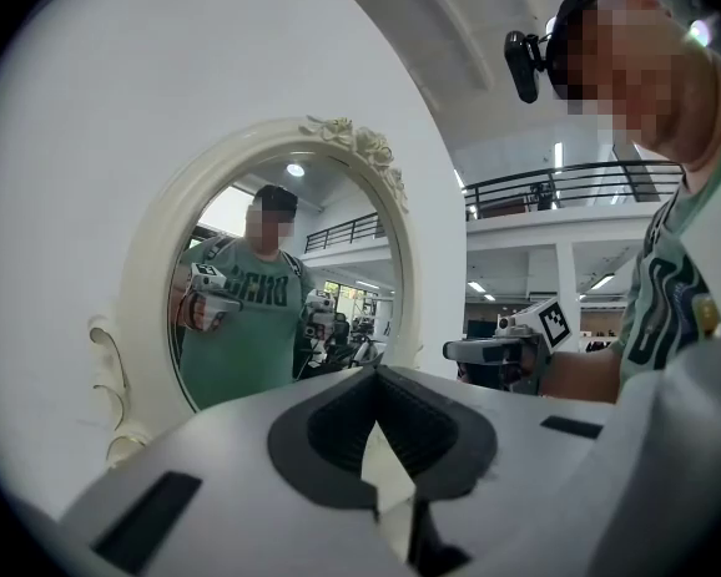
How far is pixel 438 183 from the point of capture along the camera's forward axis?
66.0 cm

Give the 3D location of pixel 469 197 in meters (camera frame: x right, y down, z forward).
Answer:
(1.913, -1.592, 2.783)

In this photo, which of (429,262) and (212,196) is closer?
(212,196)

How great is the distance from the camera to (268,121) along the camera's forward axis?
194 mm

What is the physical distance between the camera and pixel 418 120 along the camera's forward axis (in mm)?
560

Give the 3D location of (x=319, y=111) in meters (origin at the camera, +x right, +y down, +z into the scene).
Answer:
(-0.074, -0.302, 0.243)

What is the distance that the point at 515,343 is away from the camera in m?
0.209

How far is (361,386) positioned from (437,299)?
0.570 metres

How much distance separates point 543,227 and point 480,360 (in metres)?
2.930

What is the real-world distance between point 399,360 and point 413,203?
417mm

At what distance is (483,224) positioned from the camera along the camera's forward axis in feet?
7.961

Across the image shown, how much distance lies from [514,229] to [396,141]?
2.709 m

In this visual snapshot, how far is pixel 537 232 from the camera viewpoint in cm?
187.3

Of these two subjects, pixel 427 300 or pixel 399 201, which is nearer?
pixel 399 201

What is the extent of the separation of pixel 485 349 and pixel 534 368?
0.094 meters

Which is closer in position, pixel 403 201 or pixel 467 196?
pixel 403 201

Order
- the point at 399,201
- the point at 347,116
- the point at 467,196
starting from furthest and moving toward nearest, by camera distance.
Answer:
the point at 467,196 → the point at 399,201 → the point at 347,116

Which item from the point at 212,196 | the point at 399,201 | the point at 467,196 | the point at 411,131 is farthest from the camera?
the point at 467,196

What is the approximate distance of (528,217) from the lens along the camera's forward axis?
6.353ft

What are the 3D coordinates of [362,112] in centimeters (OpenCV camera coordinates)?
(0.0, -39.2, 32.2)

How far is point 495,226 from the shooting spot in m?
2.274

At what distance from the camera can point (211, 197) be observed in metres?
0.174

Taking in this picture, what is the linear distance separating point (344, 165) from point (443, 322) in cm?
60.0
